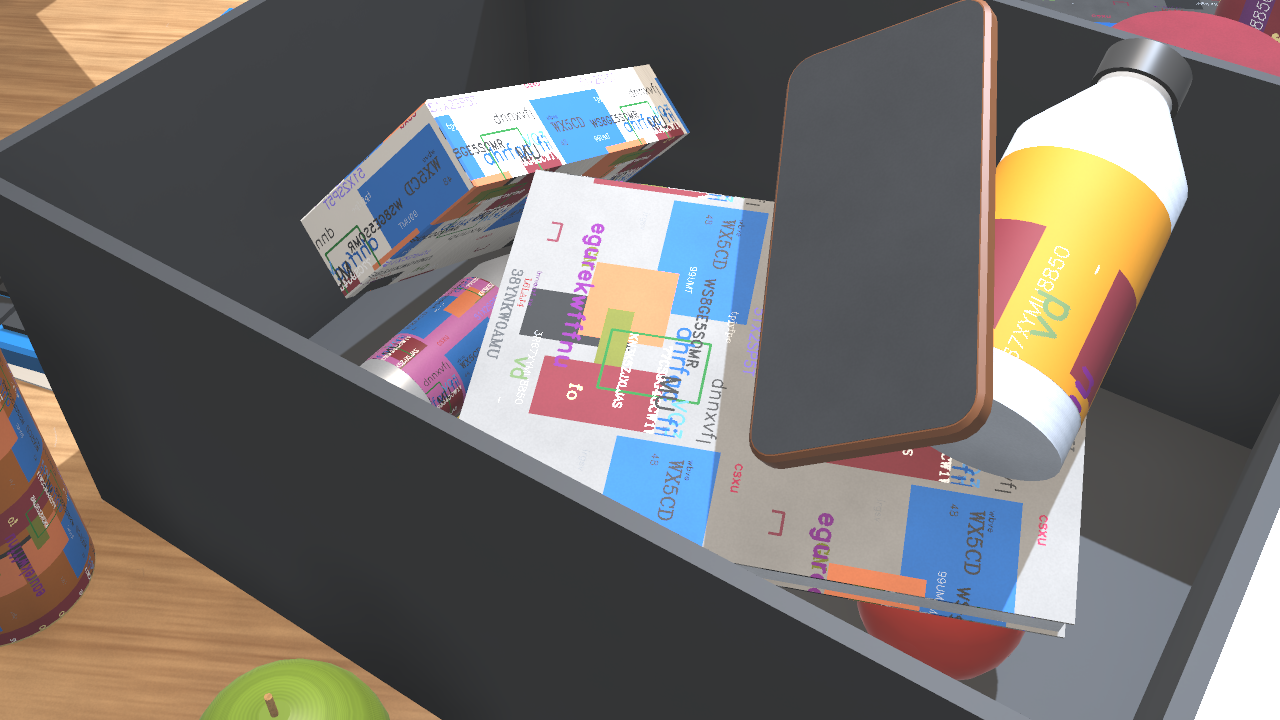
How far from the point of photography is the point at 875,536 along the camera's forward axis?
41.4cm

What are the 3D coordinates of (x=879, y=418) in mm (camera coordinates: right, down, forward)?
(69, 17, 373)

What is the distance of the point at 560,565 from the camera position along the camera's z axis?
1.142 feet

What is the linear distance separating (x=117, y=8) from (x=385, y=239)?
45.0 cm

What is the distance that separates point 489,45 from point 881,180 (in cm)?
28.6

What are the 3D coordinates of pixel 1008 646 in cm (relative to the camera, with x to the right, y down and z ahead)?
(12.8, 9.9, 44.7)

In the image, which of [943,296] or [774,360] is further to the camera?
[774,360]

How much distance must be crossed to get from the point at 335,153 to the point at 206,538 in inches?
7.08

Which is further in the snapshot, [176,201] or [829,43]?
[829,43]

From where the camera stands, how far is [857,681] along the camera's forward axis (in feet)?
0.983

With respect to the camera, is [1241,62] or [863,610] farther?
[1241,62]

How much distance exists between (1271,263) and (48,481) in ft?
1.544

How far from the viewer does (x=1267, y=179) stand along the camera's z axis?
0.483 m

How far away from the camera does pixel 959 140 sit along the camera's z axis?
15.86 inches

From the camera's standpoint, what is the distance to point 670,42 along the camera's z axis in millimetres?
609

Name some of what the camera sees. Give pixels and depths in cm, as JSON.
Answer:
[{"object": "box", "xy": [483, 171], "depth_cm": 47.7}]

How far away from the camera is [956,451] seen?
41.8 cm

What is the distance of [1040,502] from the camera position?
0.416 meters
